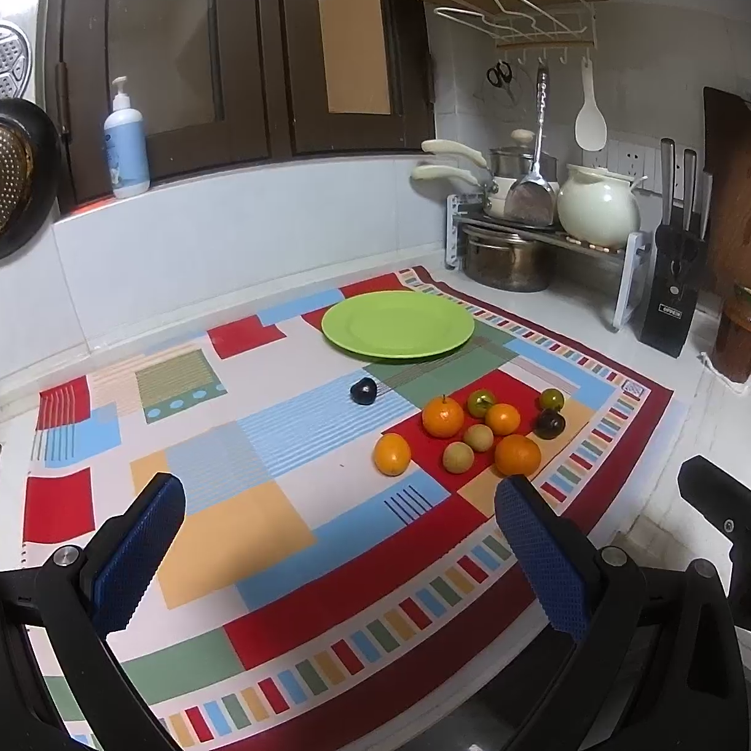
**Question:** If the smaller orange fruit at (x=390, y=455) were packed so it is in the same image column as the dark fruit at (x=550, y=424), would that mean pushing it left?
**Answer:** no

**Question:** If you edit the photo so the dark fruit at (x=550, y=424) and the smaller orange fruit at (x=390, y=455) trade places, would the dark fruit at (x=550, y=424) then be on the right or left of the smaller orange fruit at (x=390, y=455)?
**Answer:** left

